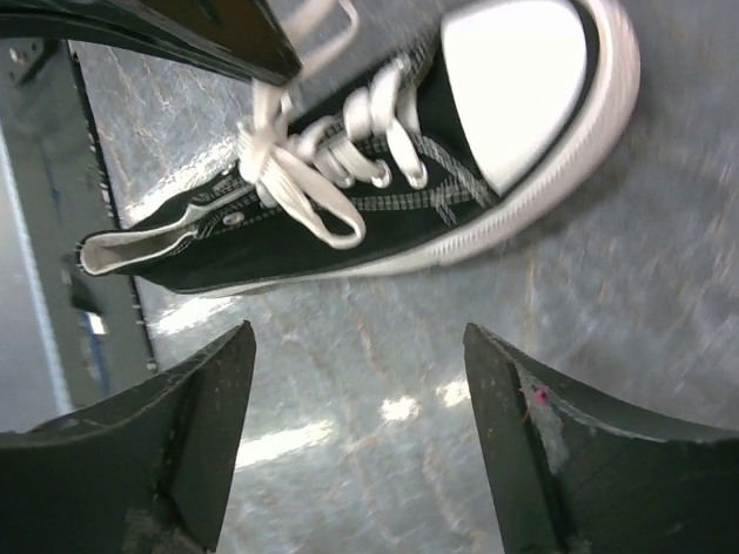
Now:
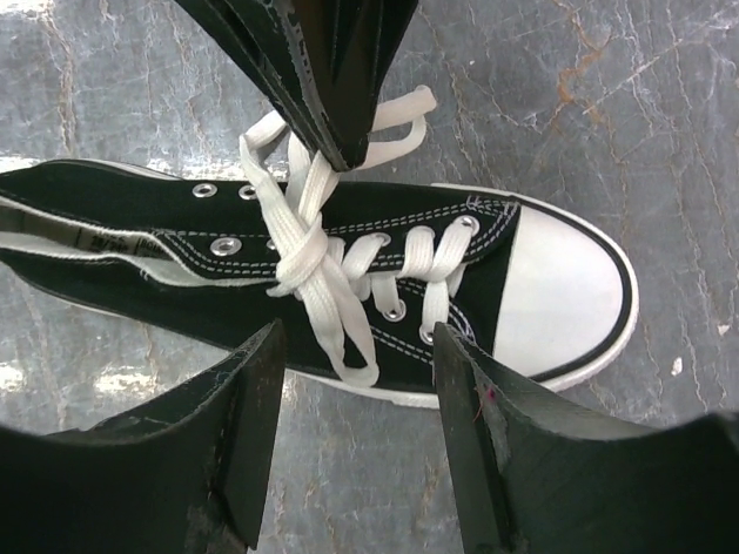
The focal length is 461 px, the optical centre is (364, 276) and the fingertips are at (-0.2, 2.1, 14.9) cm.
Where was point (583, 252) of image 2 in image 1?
[516, 9]
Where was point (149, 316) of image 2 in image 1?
[236, 277]
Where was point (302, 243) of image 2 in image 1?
[253, 146]
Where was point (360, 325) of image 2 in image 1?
[326, 189]
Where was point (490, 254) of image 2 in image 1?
[428, 74]
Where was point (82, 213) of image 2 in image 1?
[164, 221]
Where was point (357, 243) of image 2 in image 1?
[305, 130]
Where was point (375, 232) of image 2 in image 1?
[321, 117]
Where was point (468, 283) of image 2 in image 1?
[424, 112]
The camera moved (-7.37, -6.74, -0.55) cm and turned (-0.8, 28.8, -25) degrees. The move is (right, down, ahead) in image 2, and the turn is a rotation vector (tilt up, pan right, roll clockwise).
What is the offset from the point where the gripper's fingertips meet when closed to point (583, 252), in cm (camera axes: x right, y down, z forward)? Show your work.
Same point in image 1: (516, 9)
Lens distortion: small
With the camera's turn undone = (516, 9) rotated by (0.8, -28.8, 25) degrees = (378, 59)
Shift in x = 378 - 583 = -205 px
Pixels from centre = 378 - 364 = 14 px
Depth = (focal length · move right - pixels from centre · move ahead) / shift = (461 · (-7.37) - 14 · (-0.55)) / (-205) = (-3397.57 - (-7.7)) / (-205) = -3389.87 / (-205) = 16.5 cm
Right of the camera = (x - centre x) · depth / focal length = (583 - 364) · 16.5 / 461 = 7.8 cm
Down from the camera = (y - centre y) · depth / focal length = (252 - 276) · 16.5 / 461 = -0.9 cm
Offset = (right, down, depth) - fingertips = (7.8, -0.9, 16.5) - (-0.2, 2.1, 14.9) = (8.0, -3.0, 1.6) cm
Would closing now pinch that exact spot? no
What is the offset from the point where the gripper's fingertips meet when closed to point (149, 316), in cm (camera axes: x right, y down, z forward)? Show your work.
Same point in image 1: (236, 277)
Lens distortion: small
With the camera's turn undone = (236, 277) rotated by (0.8, -28.8, 25) degrees = (-57, 135)
Shift in x = -57 - 149 = -206 px
Pixels from centre = -57 - 364 = -421 px
Depth = (focal length · move right - pixels from centre · move ahead) / shift = (461 · (-7.37) - (-421) · (-0.55)) / (-206) = (-3397.57 - 231.55) / (-206) = -3629.12 / (-206) = 17.6 cm
Right of the camera = (x - centre x) · depth / focal length = (149 - 364) · 17.6 / 461 = -8.2 cm
Down from the camera = (y - centre y) · depth / focal length = (316 - 276) · 17.6 / 461 = 1.5 cm
Offset = (right, down, depth) - fingertips = (-8.2, 1.5, 17.6) - (-0.2, 2.1, 14.9) = (-8.0, -0.6, 2.7) cm
Would closing now pinch that exact spot? no
